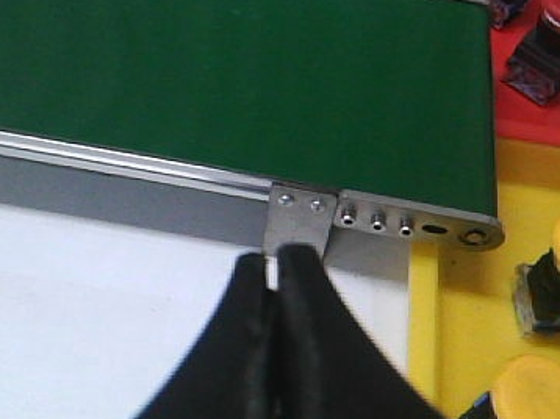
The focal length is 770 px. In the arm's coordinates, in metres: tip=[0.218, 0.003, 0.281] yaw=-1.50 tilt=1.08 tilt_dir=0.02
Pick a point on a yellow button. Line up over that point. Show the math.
Yellow button: pixel (540, 402)
Where the gripper would land: below the image
Gap right in the image: about 0.117 m
Gap up in the image: about 0.059 m
Image right, in the arm's axes = (cos(yaw), sin(yaw)) = (cos(-1.50), sin(-1.50)) = (0.071, -0.997)
Image up, in the arm's axes = (-sin(yaw), cos(yaw)) = (0.997, 0.071)
Move = gap right * image right + gap up * image up = 0.117 * (0.071, -0.997) + 0.059 * (0.997, 0.071) = (0.067, -0.112) m
New position = tip + move = (0.218, 0.003) + (0.067, -0.112) = (0.285, -0.109) m
Distance to move = sqrt(0.067^2 + (-0.112)^2) = 0.131 m
Lined up before moving (within 0.02 m)? 0.131 >= 0.02, so no
